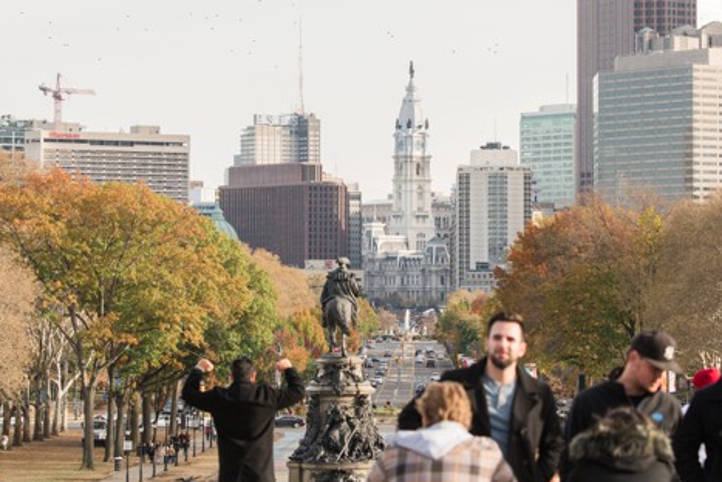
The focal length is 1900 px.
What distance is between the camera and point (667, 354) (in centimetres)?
1168

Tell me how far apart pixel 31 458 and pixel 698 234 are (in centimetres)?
2819

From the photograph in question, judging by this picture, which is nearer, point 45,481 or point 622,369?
point 622,369

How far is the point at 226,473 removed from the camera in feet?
55.2

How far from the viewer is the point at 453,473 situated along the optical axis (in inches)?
421

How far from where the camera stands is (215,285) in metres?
72.5

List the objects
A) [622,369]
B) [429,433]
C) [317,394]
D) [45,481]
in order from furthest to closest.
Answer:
[45,481] → [317,394] → [622,369] → [429,433]

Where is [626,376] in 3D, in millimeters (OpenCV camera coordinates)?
(1655, 842, 11817)

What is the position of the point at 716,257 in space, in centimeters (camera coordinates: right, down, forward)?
(1320, 61, 7021)

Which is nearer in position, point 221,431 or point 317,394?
point 221,431

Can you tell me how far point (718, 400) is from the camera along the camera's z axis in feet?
38.4

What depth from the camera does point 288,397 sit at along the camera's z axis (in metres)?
16.5

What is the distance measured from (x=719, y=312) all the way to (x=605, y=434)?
57.7 m

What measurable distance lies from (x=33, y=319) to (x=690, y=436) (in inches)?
2371

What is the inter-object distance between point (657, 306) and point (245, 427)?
63499mm

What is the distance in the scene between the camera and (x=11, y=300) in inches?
2465

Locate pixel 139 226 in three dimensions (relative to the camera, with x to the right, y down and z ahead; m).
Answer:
(-7.99, -0.54, 69.27)

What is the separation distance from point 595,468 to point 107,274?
5892cm

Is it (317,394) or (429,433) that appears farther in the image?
(317,394)

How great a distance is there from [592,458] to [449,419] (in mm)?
851

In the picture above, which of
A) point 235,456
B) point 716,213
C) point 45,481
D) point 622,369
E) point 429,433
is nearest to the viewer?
point 429,433

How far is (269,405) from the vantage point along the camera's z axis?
1649 centimetres

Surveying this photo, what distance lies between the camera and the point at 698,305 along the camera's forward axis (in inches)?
2737
